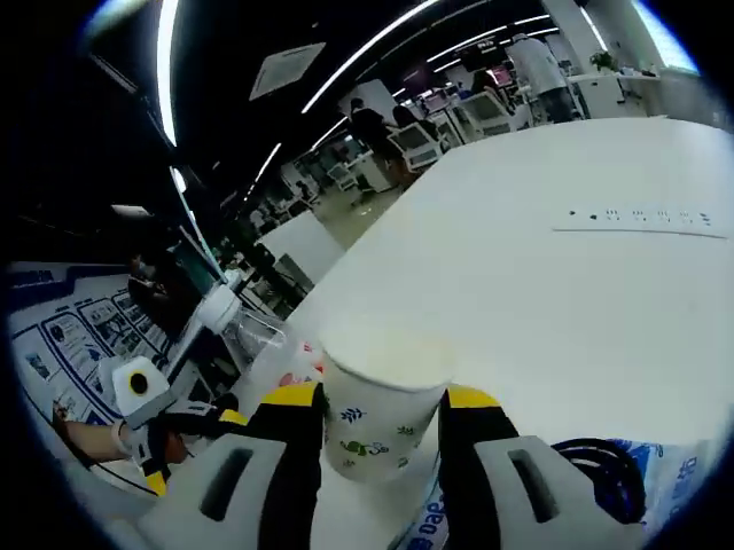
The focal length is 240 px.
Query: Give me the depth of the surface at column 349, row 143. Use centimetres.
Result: 486.8 cm
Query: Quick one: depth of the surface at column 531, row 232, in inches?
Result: 10.7 in
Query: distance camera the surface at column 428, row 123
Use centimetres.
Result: 217.7 cm
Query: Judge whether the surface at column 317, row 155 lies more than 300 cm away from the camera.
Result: yes
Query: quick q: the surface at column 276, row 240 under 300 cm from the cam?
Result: yes
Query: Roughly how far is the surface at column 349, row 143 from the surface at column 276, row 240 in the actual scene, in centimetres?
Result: 418.0 cm
